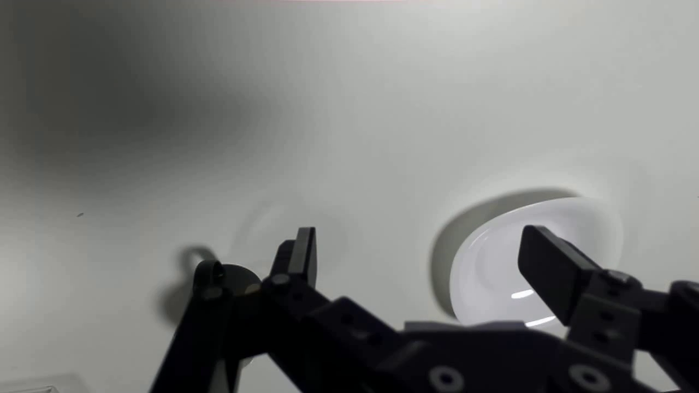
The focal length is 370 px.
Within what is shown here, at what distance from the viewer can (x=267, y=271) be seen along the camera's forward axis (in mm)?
466

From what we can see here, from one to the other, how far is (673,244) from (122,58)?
0.69 metres

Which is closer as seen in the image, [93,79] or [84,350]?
[93,79]

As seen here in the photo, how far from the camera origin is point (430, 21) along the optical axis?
13.62 inches

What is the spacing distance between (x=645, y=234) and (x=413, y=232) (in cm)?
31.4

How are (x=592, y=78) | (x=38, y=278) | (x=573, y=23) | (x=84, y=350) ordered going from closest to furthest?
(x=573, y=23)
(x=592, y=78)
(x=38, y=278)
(x=84, y=350)

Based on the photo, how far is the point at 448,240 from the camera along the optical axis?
0.47 meters

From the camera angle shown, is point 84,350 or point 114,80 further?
point 84,350

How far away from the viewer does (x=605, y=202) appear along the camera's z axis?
46.0 centimetres

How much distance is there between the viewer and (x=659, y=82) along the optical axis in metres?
0.39

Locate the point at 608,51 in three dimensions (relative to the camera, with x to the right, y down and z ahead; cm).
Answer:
(26.4, -14.5, 37.4)

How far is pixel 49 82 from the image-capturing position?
1.125 feet

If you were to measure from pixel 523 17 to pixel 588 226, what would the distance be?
0.894 feet

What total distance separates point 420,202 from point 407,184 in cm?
3.0

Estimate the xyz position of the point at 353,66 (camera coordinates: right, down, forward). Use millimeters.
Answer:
(9, -124, 359)

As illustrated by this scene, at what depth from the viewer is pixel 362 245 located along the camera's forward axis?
18.11 inches

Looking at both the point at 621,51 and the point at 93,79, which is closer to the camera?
the point at 93,79

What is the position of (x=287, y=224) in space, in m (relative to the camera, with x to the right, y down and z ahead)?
(-0.066, 0.033, 0.436)

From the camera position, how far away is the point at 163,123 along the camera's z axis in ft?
1.21

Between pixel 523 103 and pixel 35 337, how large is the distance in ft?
2.16

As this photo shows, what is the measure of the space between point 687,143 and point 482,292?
29.4 centimetres

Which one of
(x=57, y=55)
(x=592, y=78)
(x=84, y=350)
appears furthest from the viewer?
(x=84, y=350)

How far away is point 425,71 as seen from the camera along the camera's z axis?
0.37m
